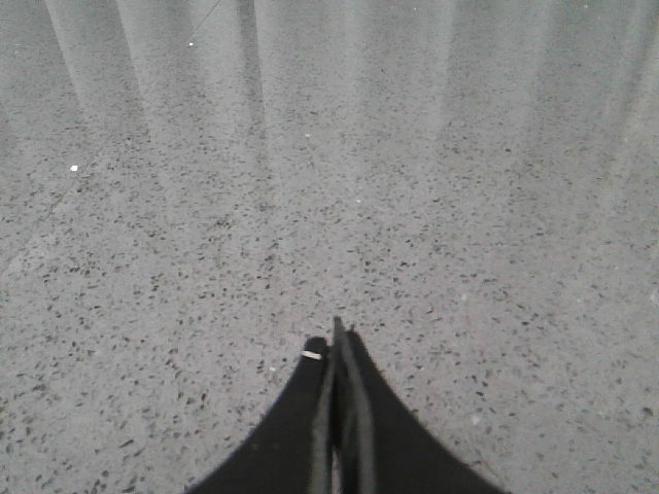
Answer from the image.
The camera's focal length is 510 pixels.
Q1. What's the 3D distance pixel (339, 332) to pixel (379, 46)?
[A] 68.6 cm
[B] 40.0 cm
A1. B

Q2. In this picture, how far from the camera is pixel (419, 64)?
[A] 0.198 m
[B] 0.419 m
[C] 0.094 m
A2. B

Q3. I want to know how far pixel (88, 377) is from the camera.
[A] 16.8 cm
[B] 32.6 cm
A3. A

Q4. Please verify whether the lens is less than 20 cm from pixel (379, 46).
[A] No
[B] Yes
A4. A

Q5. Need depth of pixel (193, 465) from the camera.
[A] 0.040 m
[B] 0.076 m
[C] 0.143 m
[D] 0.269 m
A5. C

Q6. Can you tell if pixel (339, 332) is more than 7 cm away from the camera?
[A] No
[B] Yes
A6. B

